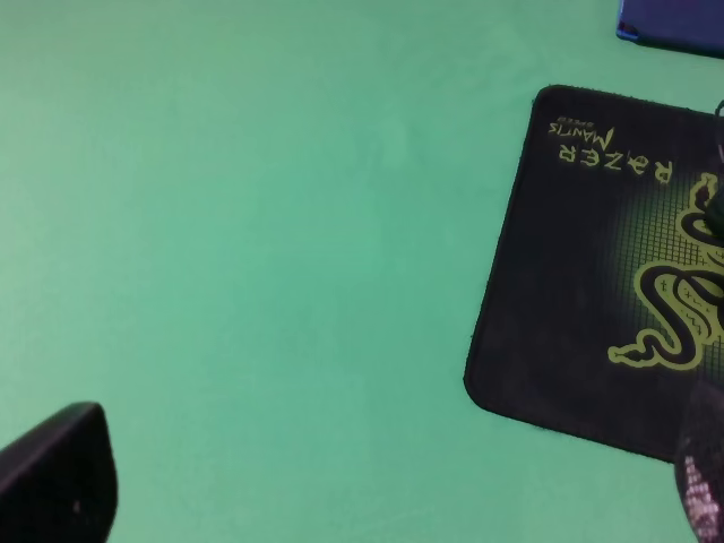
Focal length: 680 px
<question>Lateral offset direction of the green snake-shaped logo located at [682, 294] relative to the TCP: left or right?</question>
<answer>Pretty sure it's right.</answer>
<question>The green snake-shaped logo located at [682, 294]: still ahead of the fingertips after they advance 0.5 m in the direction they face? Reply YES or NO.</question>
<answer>NO.</answer>
